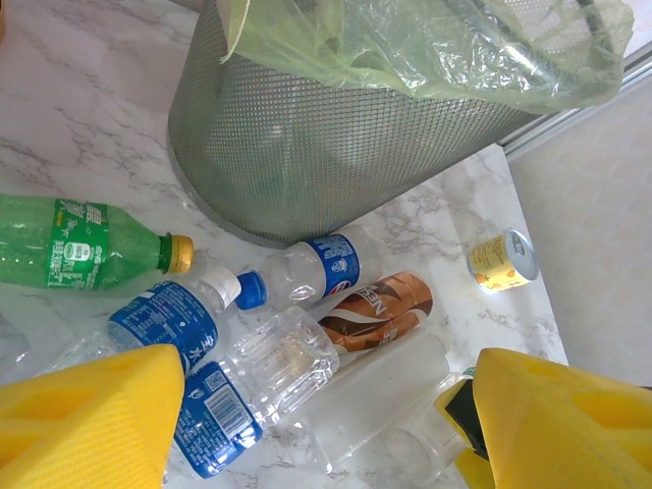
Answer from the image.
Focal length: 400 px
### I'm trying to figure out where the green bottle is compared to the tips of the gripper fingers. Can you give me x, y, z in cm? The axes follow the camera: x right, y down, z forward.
-16.4, -2.9, 14.8

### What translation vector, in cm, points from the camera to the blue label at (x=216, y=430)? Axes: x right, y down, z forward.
-6.8, 11.7, 24.8

